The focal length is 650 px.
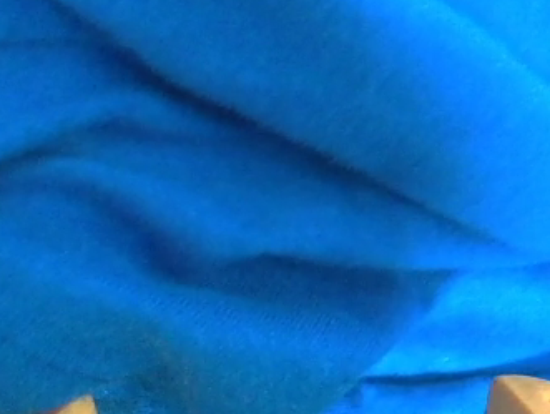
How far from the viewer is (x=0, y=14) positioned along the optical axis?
79mm

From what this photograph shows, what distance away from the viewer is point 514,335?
0.113m

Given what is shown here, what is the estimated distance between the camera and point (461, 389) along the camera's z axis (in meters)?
0.117

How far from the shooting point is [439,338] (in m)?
0.110

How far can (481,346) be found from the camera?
0.113 metres

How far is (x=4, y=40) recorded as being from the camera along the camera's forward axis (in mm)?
81

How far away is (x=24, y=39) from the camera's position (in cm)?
8.2
